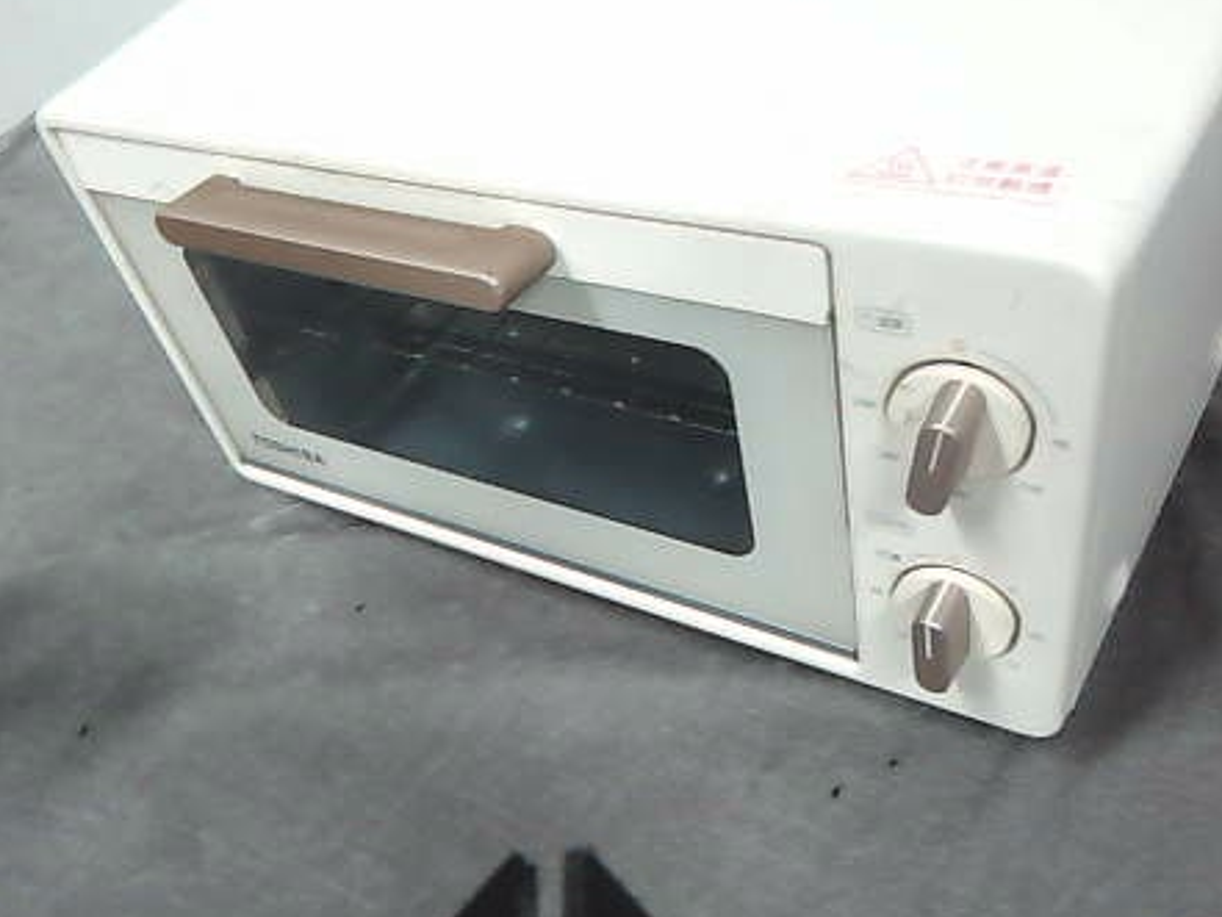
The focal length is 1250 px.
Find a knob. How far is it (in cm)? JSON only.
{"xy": [960, 619], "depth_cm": 35.4}
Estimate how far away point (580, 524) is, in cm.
45.5
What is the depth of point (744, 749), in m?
0.440
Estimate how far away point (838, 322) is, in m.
0.307
